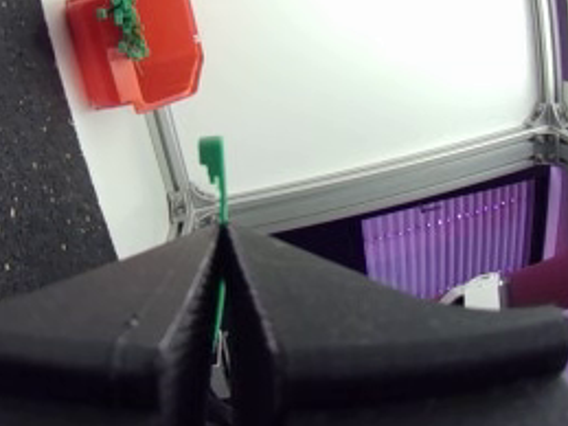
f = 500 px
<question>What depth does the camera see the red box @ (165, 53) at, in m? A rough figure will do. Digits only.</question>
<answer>0.68</answer>
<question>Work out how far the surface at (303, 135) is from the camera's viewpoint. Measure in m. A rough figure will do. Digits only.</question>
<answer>0.89</answer>
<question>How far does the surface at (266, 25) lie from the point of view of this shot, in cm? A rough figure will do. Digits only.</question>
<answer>80</answer>
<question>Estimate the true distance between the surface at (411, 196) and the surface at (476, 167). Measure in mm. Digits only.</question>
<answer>145</answer>
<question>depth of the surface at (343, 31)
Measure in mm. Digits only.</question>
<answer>815</answer>
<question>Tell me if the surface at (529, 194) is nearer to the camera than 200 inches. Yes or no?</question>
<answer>Yes</answer>
